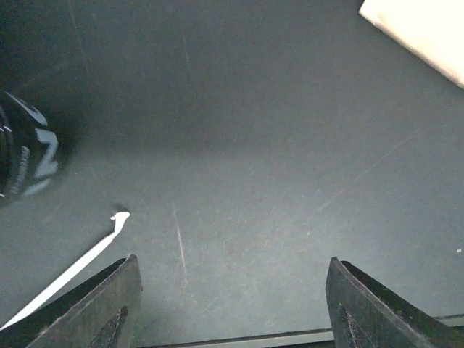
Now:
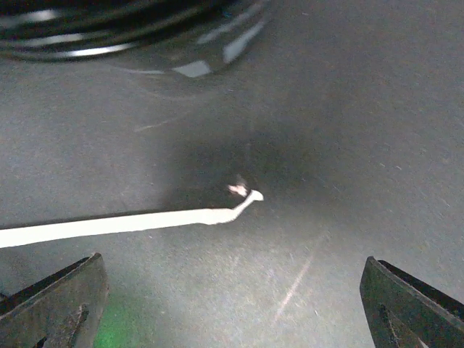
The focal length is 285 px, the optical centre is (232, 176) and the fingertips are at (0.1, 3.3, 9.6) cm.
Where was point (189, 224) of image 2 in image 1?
[103, 250]
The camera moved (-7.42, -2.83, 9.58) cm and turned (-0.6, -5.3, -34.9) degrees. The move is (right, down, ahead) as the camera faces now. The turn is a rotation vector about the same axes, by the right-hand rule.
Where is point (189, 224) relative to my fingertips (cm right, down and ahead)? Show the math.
Match in image 1: (103, 250)
Lens distortion: small
Corrected for the turn = (103, 250) rotated by (0.6, 5.3, 34.9) degrees = (115, 168)
Shift in x = 115 − 189 = -74 px
Pixels from centre = 115 − 232 = -117 px
Depth = (focal length × move right − pixels from centre × move ahead) / shift = (285 × (-7.42) − (-117) × 9.58) / (-74) = (-2114.7 − (-1120.86)) / (-74) = -993.84 / (-74) = 13.4 cm
Right of the camera = (x − centre x) × depth / focal length = (189 − 232) × 13.4 / 285 = -2.0 cm
Down from the camera = (y − centre y) × depth / focal length = (224 − 176) × 13.4 / 285 = 2.3 cm
From the fingertips = (right, down, depth) − fingertips = (-2.0, 2.3, 13.4) − (0.1, 3.3, 9.6) = (-2.1, -1.0, 3.8) cm
Would the fingertips close on that exact spot? no
